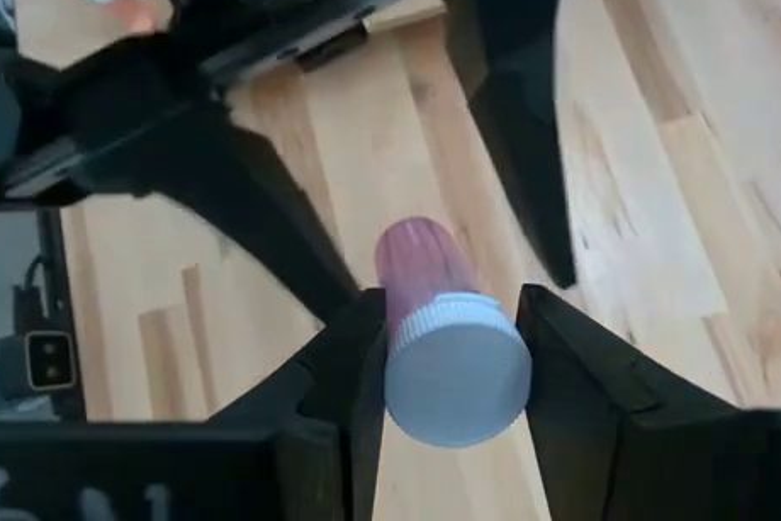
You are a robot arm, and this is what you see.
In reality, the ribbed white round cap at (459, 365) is 0.9in wide.
